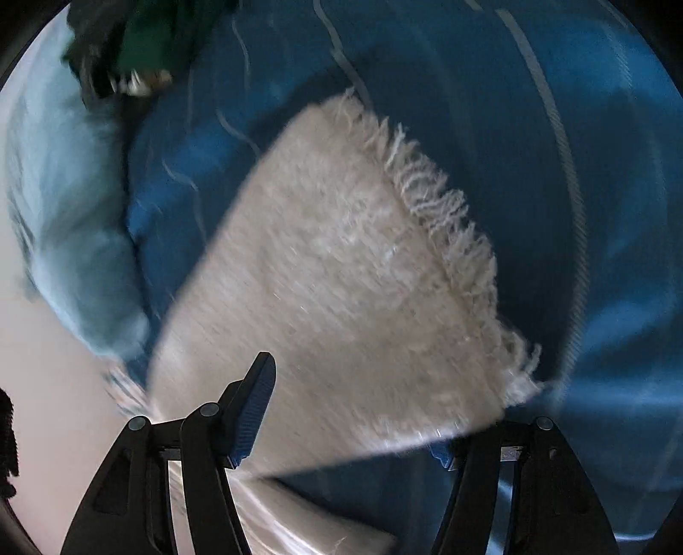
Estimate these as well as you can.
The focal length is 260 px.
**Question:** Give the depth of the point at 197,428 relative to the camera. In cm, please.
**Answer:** 6.5 centimetres

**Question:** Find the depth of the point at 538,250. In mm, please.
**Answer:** 70 millimetres

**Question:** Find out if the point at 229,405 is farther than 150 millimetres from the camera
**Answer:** No

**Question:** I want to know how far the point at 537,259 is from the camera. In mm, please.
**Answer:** 71 millimetres

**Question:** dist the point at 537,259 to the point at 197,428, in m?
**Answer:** 0.124 metres

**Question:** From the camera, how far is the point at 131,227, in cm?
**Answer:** 25.8 centimetres

